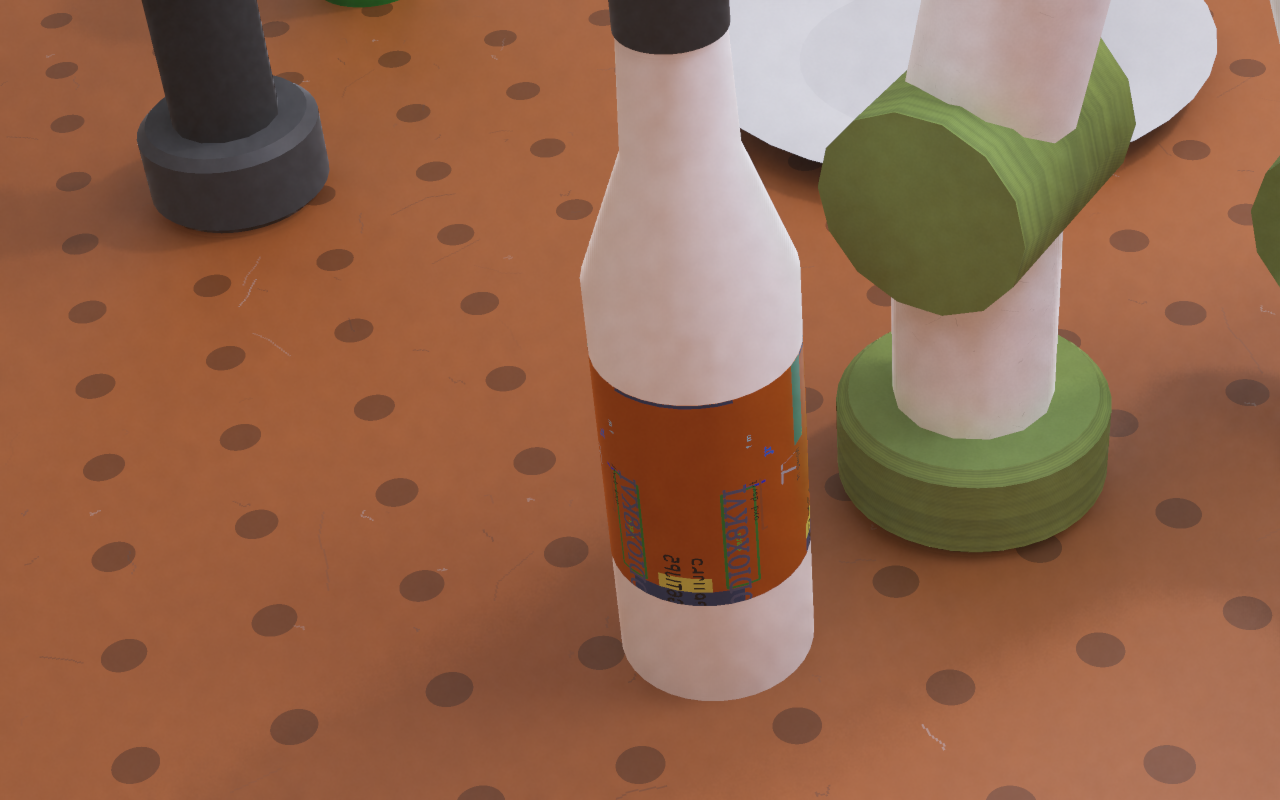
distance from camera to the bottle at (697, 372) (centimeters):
58.3
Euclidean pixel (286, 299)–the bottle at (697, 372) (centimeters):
29.9
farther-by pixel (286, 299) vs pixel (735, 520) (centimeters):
22.3
